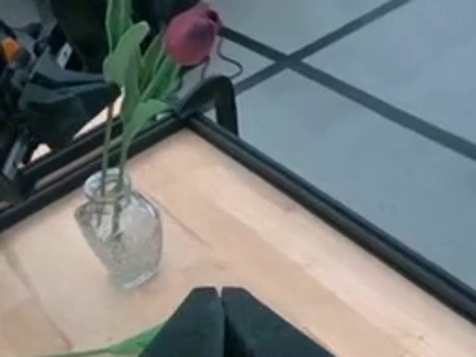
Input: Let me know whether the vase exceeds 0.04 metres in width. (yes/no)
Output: yes
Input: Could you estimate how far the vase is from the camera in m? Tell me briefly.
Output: Roughly 0.585 metres.
